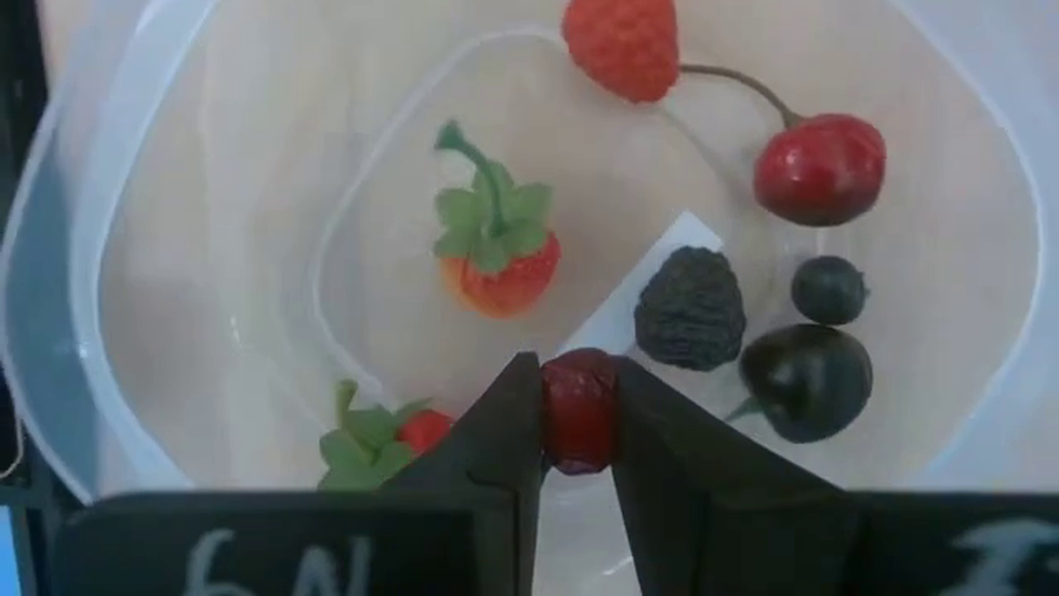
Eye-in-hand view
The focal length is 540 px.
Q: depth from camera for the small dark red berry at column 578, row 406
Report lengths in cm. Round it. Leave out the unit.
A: 9
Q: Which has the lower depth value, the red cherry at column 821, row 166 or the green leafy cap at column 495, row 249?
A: red cherry
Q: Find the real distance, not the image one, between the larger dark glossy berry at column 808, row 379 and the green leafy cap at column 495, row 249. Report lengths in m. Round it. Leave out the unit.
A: 0.08
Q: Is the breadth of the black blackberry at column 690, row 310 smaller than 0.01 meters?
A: no
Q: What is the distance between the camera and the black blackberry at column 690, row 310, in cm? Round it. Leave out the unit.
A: 12
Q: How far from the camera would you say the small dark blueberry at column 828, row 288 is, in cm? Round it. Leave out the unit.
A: 12
